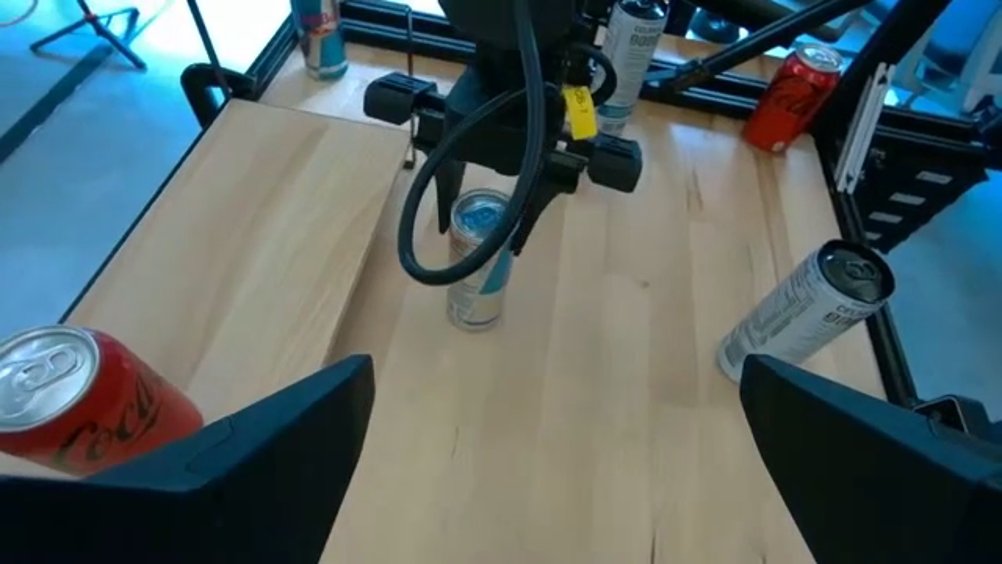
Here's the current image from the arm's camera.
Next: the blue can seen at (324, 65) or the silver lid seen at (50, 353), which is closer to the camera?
silver lid
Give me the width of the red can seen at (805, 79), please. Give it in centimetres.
6.4
